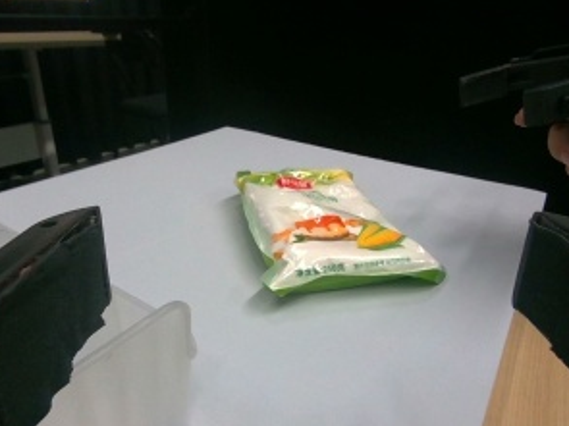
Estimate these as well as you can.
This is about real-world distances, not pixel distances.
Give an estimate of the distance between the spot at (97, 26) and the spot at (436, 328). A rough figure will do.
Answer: roughly 1.32 meters
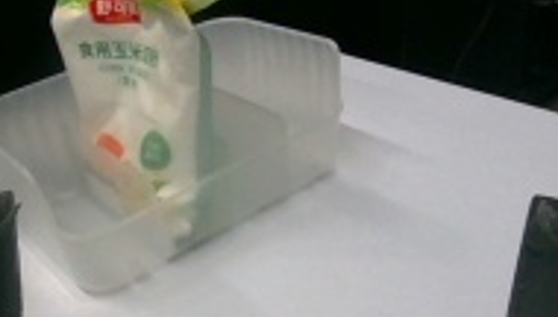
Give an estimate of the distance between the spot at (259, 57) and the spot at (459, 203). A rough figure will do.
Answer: roughly 0.19 meters
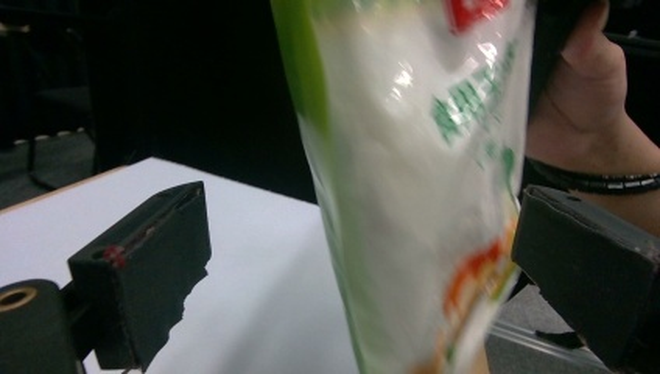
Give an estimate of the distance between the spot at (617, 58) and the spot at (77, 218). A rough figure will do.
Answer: roughly 0.53 meters
